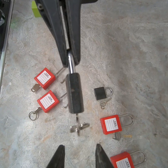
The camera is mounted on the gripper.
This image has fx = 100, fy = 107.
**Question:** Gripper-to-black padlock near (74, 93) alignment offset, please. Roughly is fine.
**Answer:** left 0 centimetres; up 5 centimetres

